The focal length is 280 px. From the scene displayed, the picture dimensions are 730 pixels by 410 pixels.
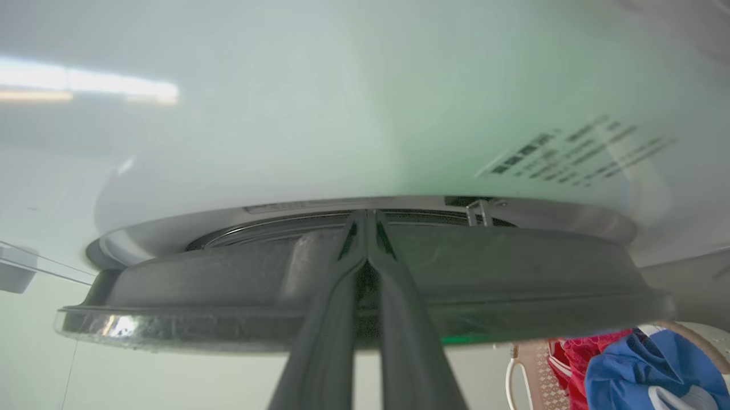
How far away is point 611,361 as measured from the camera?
0.378 m

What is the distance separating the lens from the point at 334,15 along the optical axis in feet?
0.166

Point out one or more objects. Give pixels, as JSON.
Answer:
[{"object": "washing machine door", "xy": [513, 273]}]

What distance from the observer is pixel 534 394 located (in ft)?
1.621

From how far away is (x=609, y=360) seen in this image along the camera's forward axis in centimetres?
38.1

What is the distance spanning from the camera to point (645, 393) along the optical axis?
12.98 inches

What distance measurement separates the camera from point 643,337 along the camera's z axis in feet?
1.169

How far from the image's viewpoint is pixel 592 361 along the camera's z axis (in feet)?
1.309

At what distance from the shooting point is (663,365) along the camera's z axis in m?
0.333
